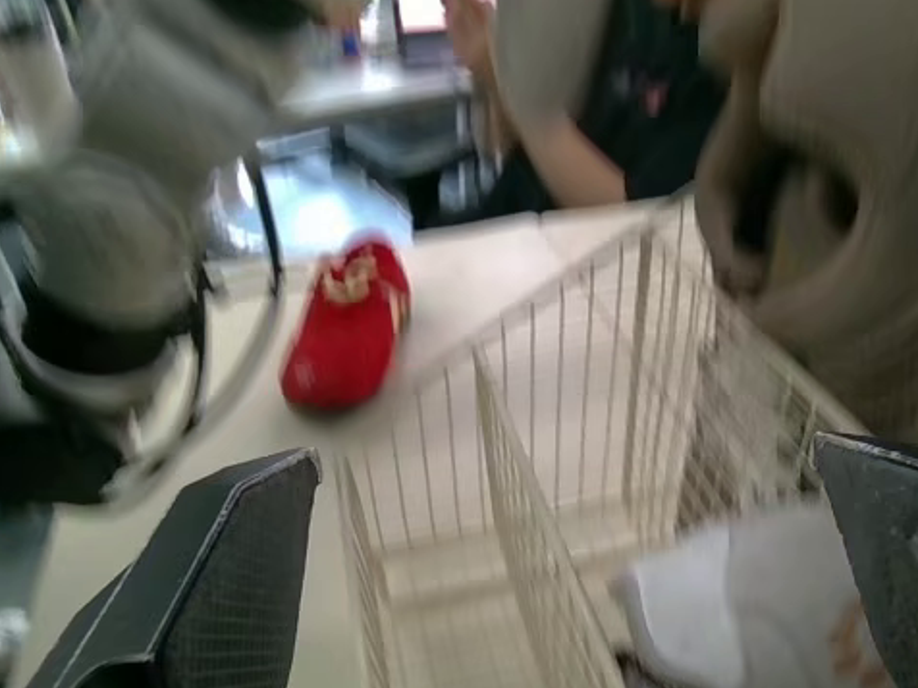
- If the robot picked up the red shoe and carried it over to the basket seen at (458, 527), would it move up or down in the image?
= down
- Can you confirm whether the red shoe is wider than 0.1 metres?
= no
